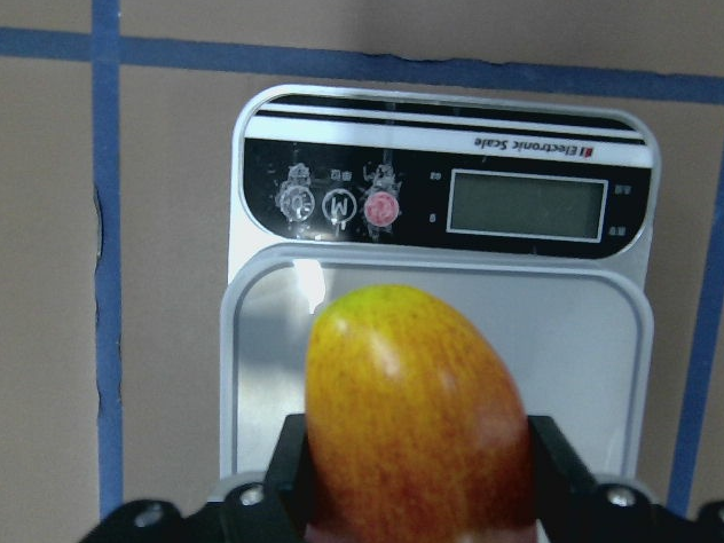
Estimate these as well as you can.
Which of the scale at (582, 328) and the mango at (414, 419) is at the greater distance from the camera?
scale

How far back from the lens is point (218, 103)? (Unit: mm) Just the number.
197

Please verify whether the lens is less than 400 millimeters from point (676, 119).
yes

what depth is point (435, 183) at
(Unit: mm) Just the number.
180

depth from camera for point (138, 168)
(Unit: mm) Just the number.
200

